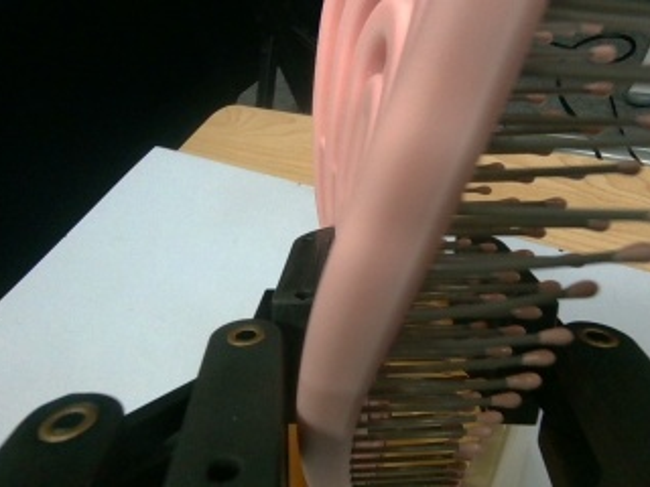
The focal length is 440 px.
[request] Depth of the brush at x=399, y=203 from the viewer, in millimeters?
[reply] 45 mm
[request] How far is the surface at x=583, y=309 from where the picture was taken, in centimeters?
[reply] 22.1 cm
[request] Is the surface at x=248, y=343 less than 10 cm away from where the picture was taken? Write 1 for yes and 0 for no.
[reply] 1
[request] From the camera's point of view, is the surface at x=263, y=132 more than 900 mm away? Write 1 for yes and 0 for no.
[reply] 0
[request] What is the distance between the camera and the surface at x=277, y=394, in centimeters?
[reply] 6.1 cm
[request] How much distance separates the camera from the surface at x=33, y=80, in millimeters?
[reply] 1022 mm
